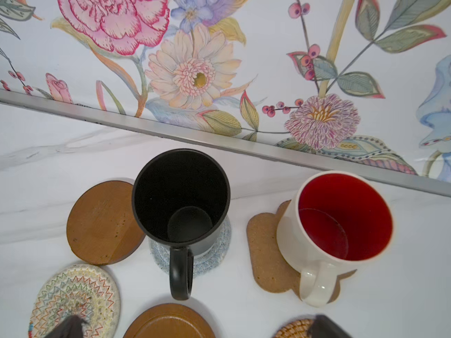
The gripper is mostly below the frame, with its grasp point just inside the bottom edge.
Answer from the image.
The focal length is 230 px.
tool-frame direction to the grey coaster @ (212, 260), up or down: Down.
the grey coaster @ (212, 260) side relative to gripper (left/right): Right.
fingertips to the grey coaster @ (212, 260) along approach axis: 157mm.
